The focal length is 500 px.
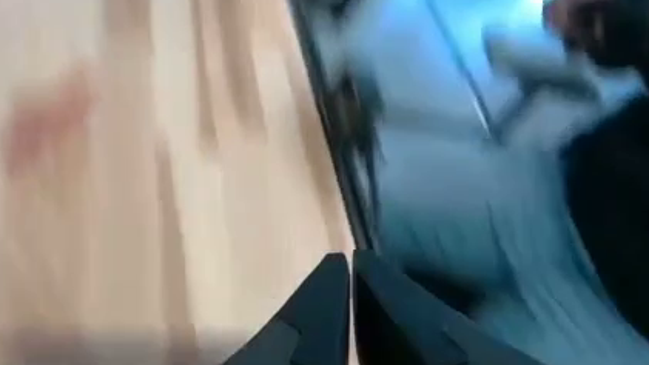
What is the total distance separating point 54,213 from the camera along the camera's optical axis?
26.8 centimetres

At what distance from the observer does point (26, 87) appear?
301mm

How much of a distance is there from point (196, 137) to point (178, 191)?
0.156 feet

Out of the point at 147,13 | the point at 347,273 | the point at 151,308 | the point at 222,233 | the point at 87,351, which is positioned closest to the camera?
the point at 347,273

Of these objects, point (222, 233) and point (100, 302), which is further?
point (222, 233)

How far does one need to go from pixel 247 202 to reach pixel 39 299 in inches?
5.43

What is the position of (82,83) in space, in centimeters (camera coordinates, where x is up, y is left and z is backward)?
(6.5, 16.0, -32.2)

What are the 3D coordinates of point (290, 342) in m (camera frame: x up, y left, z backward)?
(-0.021, 0.005, -0.065)

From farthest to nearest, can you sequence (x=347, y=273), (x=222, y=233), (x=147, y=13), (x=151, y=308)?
(x=147, y=13) → (x=222, y=233) → (x=151, y=308) → (x=347, y=273)

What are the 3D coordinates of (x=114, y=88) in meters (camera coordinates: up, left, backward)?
(0.064, 0.143, -0.332)

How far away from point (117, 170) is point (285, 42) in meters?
0.211

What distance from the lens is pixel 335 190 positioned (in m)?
0.380

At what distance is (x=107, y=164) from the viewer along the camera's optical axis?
300 millimetres

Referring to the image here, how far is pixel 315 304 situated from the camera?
7.8 cm

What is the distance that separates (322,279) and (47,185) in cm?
24.3

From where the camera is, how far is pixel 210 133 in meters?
0.351

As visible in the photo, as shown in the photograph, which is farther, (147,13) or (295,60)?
(295,60)

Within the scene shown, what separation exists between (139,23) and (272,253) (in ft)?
0.678

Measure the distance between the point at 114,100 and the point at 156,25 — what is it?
89 millimetres

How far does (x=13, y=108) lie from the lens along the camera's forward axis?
289mm

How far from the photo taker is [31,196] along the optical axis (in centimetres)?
26.7

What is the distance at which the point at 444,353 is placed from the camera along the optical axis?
63 mm

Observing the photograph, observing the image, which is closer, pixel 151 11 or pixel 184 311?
pixel 184 311
